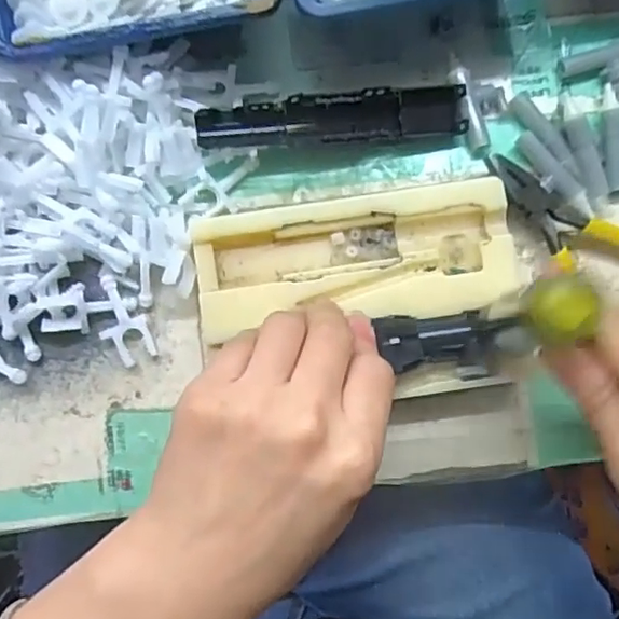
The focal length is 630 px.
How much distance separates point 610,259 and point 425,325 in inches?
3.96

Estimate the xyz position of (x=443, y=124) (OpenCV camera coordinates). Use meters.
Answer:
(0.063, -0.087, 0.299)

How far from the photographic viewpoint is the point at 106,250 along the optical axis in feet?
0.904

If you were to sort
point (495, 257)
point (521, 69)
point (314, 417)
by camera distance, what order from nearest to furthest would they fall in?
point (314, 417)
point (495, 257)
point (521, 69)

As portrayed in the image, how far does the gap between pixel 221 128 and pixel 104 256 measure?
0.077 meters

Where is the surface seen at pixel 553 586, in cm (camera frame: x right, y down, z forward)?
(12.9, 14.6, 33.4)

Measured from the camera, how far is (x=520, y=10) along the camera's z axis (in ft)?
1.003

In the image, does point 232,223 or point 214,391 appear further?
point 232,223

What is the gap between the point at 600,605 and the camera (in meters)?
0.360

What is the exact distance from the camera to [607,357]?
0.699ft

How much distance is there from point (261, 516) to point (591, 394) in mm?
120

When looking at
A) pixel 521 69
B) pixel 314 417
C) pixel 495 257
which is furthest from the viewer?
pixel 521 69

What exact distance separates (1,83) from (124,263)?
0.301 ft

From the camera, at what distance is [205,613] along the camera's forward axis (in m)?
0.199

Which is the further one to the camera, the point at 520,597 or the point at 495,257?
the point at 520,597

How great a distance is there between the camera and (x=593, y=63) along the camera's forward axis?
29.7cm

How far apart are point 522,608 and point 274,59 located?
0.982 feet

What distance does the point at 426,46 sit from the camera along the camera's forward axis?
0.302 meters

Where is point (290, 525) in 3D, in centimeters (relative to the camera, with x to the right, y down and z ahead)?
(-0.6, 6.8, 20.0)

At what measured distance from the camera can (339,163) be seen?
29.7 cm

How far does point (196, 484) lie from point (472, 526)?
0.184 meters

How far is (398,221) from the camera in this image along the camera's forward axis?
0.280 m

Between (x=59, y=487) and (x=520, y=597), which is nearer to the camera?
(x=59, y=487)
